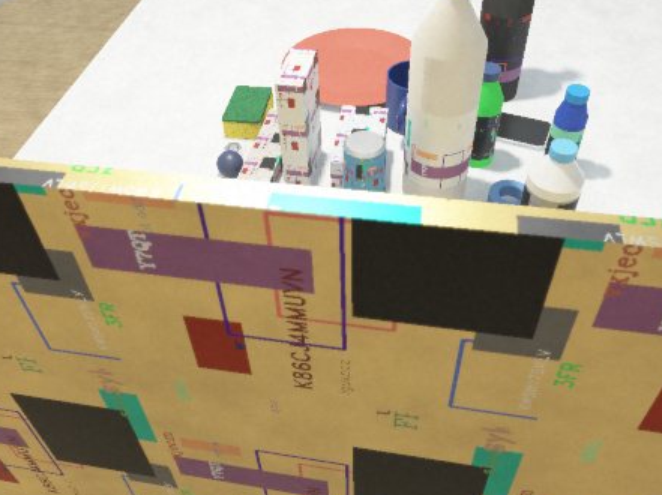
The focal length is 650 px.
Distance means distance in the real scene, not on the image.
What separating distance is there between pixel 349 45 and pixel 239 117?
0.32m

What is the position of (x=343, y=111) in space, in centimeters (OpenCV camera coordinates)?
(1.7, -19.7, 91.4)

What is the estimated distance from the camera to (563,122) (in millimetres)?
860

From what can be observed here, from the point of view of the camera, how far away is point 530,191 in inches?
30.70

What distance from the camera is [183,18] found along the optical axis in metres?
1.27

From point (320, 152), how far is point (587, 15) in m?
0.65

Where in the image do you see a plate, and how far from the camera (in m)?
[355,63], 1.132 m

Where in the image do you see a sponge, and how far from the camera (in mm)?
[246, 111], 985 mm

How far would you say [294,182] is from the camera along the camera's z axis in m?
0.92

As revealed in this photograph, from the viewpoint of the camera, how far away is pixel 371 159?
762mm

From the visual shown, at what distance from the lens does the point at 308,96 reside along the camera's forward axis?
83.2 centimetres

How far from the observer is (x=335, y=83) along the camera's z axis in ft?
3.58

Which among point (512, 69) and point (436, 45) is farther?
point (512, 69)

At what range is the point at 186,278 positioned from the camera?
1.287ft

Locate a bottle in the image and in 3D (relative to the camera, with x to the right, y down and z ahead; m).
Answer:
(511,0), at (0.259, -0.358, 0.913)

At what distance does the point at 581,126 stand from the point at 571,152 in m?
0.15

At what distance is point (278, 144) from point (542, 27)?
61.2 centimetres

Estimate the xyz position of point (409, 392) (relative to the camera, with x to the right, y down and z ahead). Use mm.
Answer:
(52, 96, 444)
